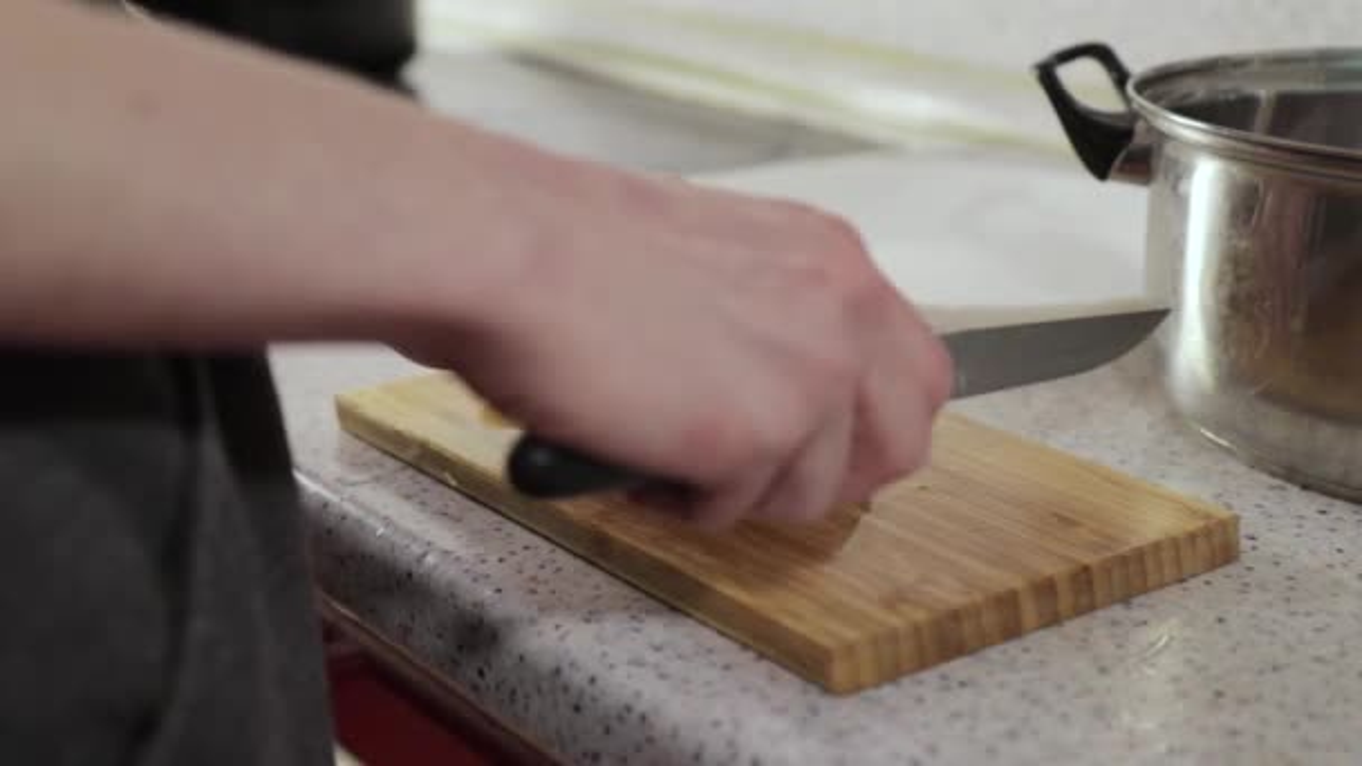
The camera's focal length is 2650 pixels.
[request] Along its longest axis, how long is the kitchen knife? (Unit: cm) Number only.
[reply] 23.1
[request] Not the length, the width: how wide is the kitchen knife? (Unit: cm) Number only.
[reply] 2.0
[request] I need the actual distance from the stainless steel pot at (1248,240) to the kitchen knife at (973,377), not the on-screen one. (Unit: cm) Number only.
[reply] 10.3
